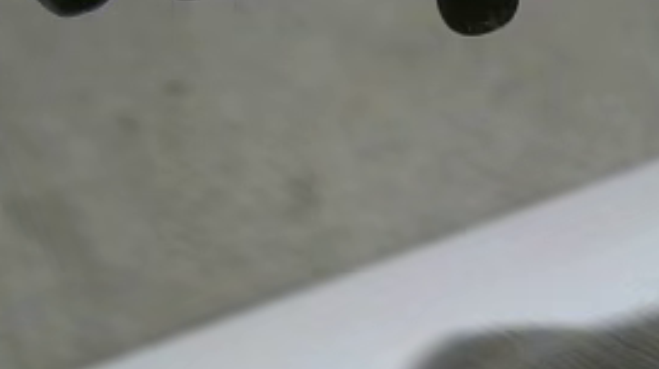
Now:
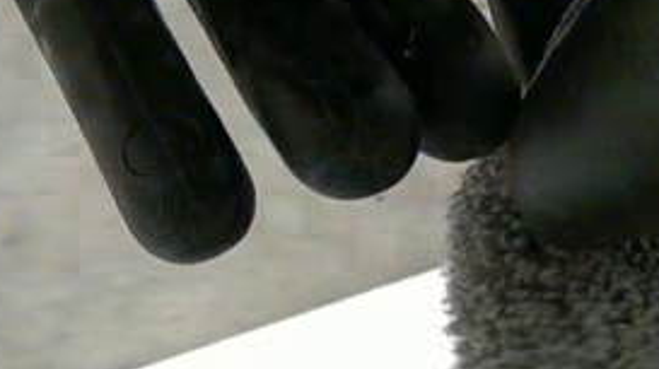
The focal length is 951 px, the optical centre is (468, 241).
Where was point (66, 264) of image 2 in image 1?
out of view
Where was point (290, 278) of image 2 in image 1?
out of view
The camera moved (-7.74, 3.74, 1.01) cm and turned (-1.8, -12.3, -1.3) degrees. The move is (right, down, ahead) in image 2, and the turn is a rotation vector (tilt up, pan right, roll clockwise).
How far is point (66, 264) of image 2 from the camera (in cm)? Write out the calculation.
In image 1: out of view, so can't triangulate
Depth: about 57.5 cm
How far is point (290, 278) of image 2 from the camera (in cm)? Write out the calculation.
In image 1: out of view, so can't triangulate
Depth: about 63.3 cm
